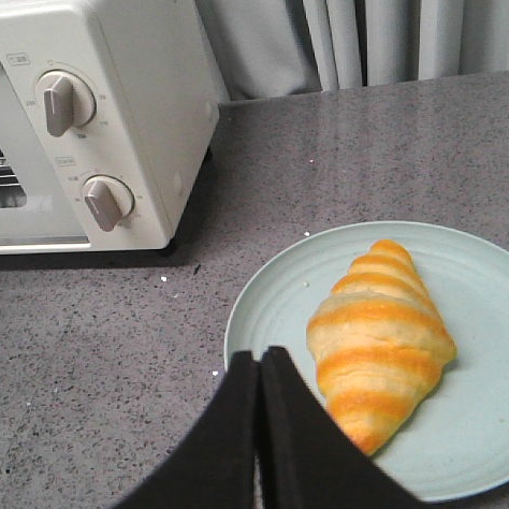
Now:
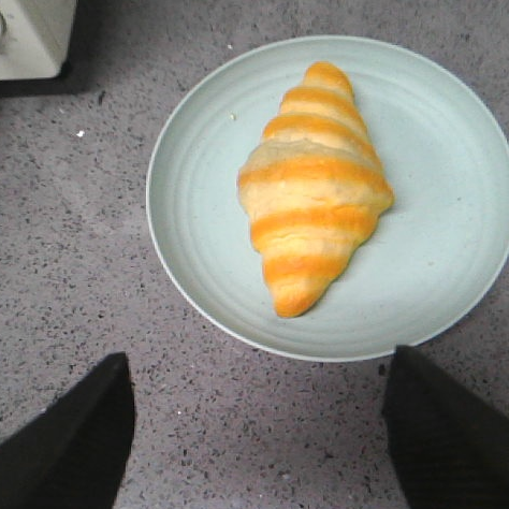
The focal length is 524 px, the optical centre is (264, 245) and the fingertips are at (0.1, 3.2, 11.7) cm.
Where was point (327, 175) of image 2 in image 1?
[388, 317]
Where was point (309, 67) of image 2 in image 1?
[374, 243]
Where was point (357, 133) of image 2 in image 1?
[416, 290]
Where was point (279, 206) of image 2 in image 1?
[344, 345]
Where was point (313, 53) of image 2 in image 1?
[377, 234]
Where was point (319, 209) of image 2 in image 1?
[381, 348]
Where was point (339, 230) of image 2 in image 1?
[402, 370]
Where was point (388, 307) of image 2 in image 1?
[459, 461]
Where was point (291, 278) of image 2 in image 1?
[355, 415]
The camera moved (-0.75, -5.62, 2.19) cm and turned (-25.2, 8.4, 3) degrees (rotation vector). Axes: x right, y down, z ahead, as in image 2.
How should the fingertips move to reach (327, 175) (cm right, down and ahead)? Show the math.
In image 1: (388, 317)
Lens distortion: small
Corrected for the turn = (388, 317) rotated by (25.2, -8.4, -3) degrees = (309, 77)
Parallax in y = 77 - 175 = -98 px
Pixels from centre = 77 - 245 = -168 px
Depth = (focal length * move down - pixels from centre * move ahead) / parallax = (524 * (-5.62) - (-168) * 2.19) / (-98) = (-2944.88 - (-367.92)) / (-98) = -2576.96 / (-98) = 26.3 cm
Right of the camera = (x - centre x) * depth / focal length = (327 - 264) * 26.3 / 524 = 3.2 cm
Down from the camera = (y - centre y) * depth / focal length = (175 - 245) * 26.3 / 524 = -3.5 cm
Offset = (right, down, depth) - fingertips = (3.2, -3.5, 26.3) - (0.1, 3.2, 11.7) = (3.1, -6.7, 14.6) cm
Between the fingers? no
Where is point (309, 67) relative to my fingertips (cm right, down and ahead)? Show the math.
In image 1: (374, 243)
Lens distortion: small
Corrected for the turn = (374, 243) rotated by (25.2, -8.4, -3) degrees = (295, -6)
Parallax in y = -6 - 67 = -73 px
Pixels from centre = -6 - 245 = -251 px
Depth = (focal length * move down - pixels from centre * move ahead) / parallax = (524 * (-5.62) - (-251) * 2.19) / (-73) = (-2944.88 - (-549.69)) / (-73) = -2395.19 / (-73) = 32.8 cm
Right of the camera = (x - centre x) * depth / focal length = (309 - 264) * 32.8 / 524 = 2.8 cm
Down from the camera = (y - centre y) * depth / focal length = (67 - 245) * 32.8 / 524 = -11.1 cm
Offset = (right, down, depth) - fingertips = (2.8, -11.1, 32.8) - (0.1, 3.2, 11.7) = (2.7, -14.3, 21.1) cm
Between the fingers? no
